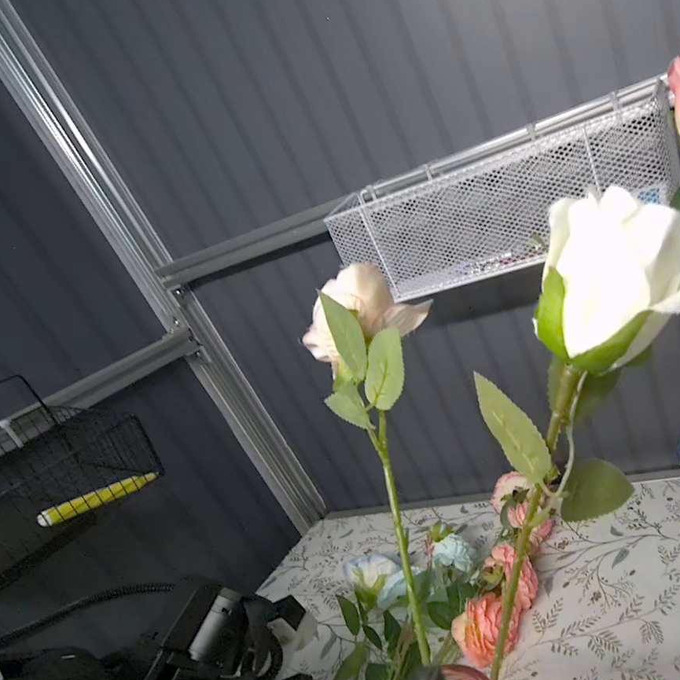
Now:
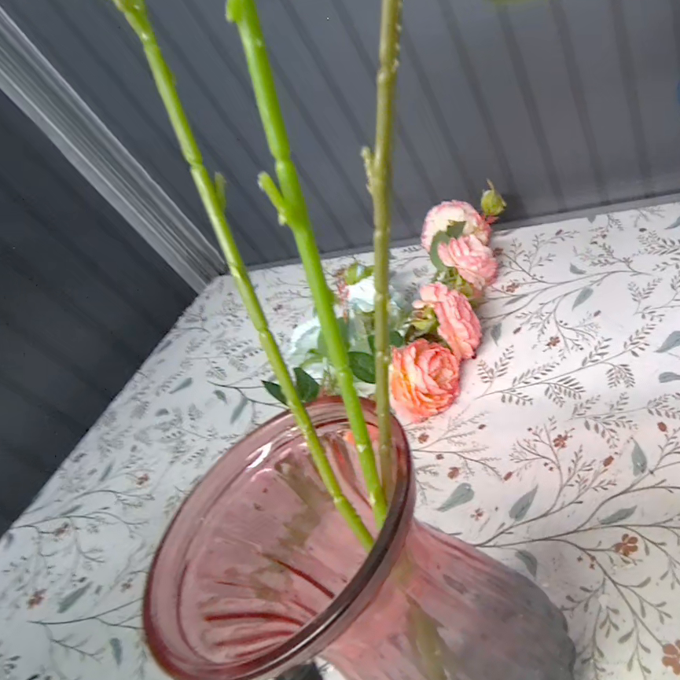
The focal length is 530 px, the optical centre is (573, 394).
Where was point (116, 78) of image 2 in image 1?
[284, 380]
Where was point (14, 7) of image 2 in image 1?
[230, 339]
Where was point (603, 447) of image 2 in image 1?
out of view
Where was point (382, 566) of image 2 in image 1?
out of view
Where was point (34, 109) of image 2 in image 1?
[222, 401]
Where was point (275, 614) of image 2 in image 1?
out of view
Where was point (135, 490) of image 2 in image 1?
out of view
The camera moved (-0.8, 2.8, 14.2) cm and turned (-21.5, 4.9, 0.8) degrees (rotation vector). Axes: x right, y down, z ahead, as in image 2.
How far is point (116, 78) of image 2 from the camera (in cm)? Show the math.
Match in image 1: (284, 380)
Lens distortion: small, but non-square pixels can throw off triangulation
Depth by eye ≈ 65.4 cm
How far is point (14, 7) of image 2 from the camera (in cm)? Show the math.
Match in image 1: (230, 339)
Lens distortion: small, but non-square pixels can throw off triangulation
Depth by eye ≈ 61.1 cm
